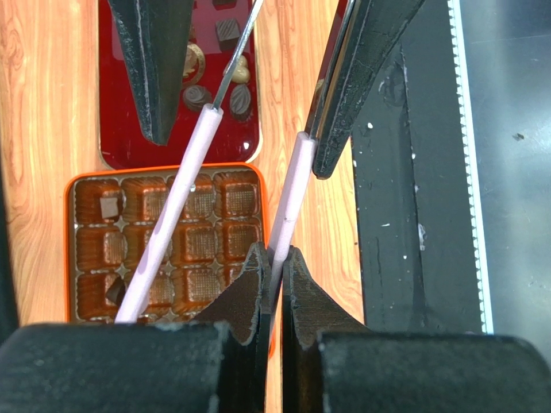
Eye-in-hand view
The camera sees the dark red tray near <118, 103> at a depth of 40.1 cm.
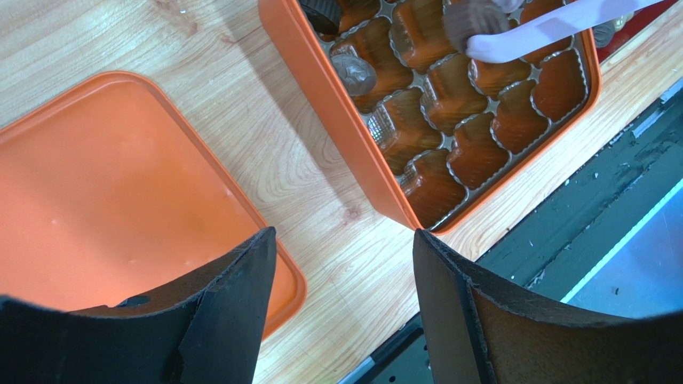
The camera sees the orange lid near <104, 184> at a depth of 19.3 cm.
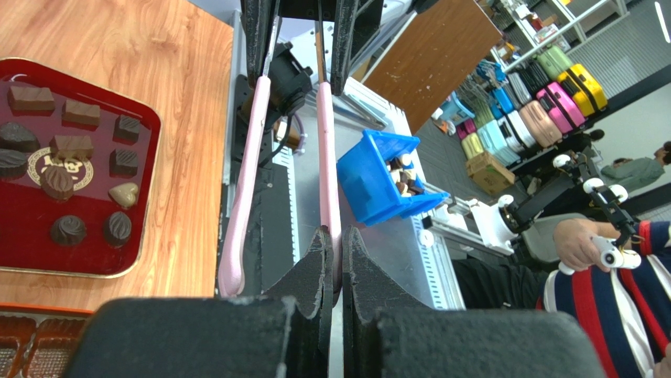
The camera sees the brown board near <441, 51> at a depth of 244.2 cm.
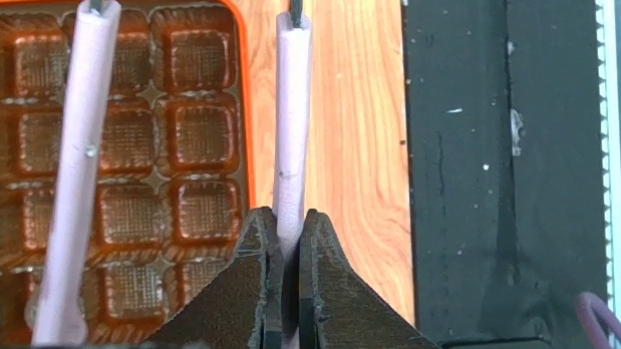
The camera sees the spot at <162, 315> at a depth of 36.8 cm.
